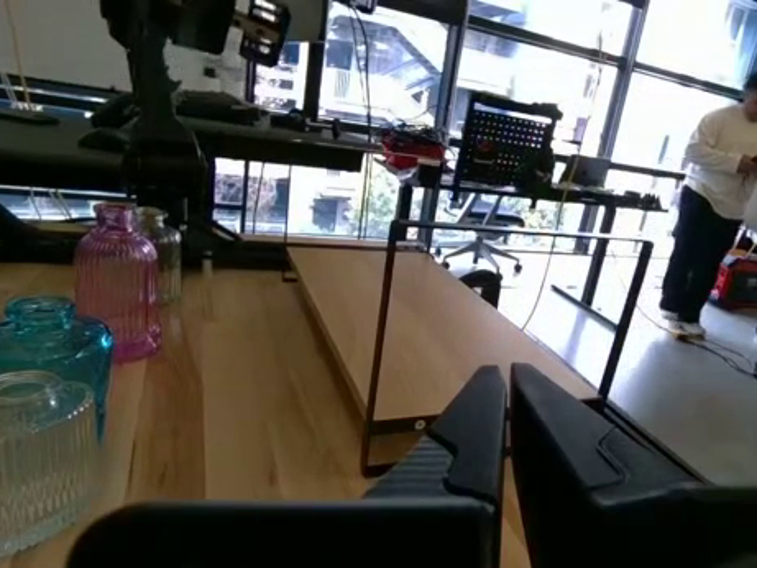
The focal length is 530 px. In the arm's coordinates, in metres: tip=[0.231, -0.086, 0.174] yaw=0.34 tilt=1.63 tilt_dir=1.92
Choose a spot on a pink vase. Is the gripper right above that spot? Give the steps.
Pink vase: at (114, 251)
Spot straight below the gripper: below the picture
Gap right in the picture ≈ -0.261 m
Gap up in the picture ≈ 0.298 m
Picture right, in the arm's axes = (cos(yaw), sin(yaw)) = (cos(0.34), sin(0.34)) = (0.943, 0.333)
Picture up, in the arm's axes = (-sin(yaw), cos(yaw)) = (-0.333, 0.943)
Move = gap right × picture right + gap up × picture up = -0.261 × (0.943, 0.333) + 0.298 × (-0.333, 0.943) = (-0.345, 0.194) m
New position = tip + move = (0.231, -0.086) + (-0.345, 0.194) = (-0.114, 0.108) m
Length of the move = √((-0.345)² + 0.194²) = 0.396 m
Lined up (within 0.02 m)? 0.396 ≥ 0.02, so no
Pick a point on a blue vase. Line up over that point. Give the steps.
Blue vase: at (45, 338)
Spot straight below the gripper: below the picture
Gap right in the picture ≈ -0.234 m
Gap up in the picture ≈ 0.188 m
Picture right, in the arm's axes = (cos(yaw), sin(yaw)) = (cos(0.34), sin(0.34)) = (0.943, 0.333)
Picture up, in the arm's axes = (-sin(yaw), cos(yaw)) = (-0.333, 0.943)
Move = gap right × picture right + gap up × picture up = -0.234 × (0.943, 0.333) + 0.188 × (-0.333, 0.943) = (-0.283, 0.099) m
New position = tip + move = (0.231, -0.086) + (-0.283, 0.099) = (-0.052, 0.013) m
Length of the move = √((-0.283)² + 0.099²) = 0.300 m
Lined up before moving (within 0.02 m)? 0.300 ≥ 0.02, so no
